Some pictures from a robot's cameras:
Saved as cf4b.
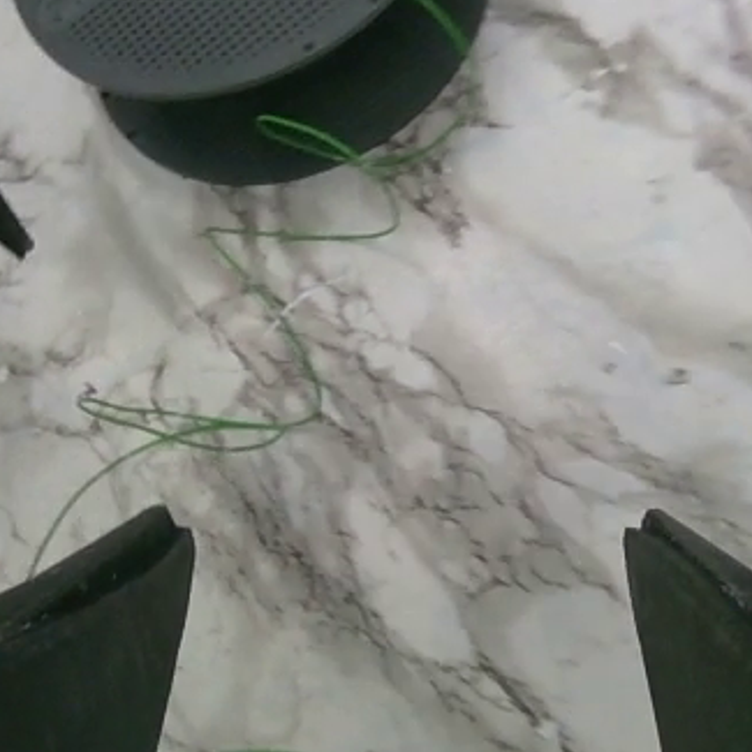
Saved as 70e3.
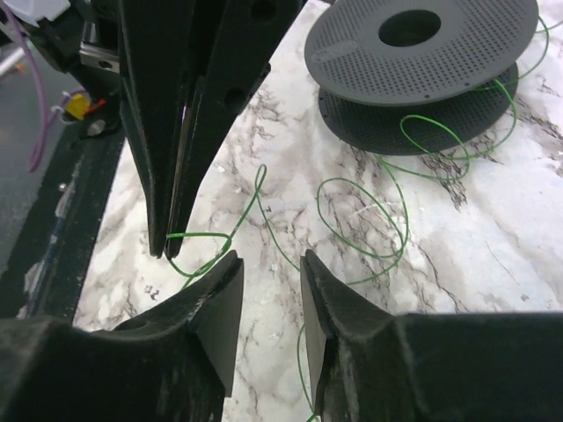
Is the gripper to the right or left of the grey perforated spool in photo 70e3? left
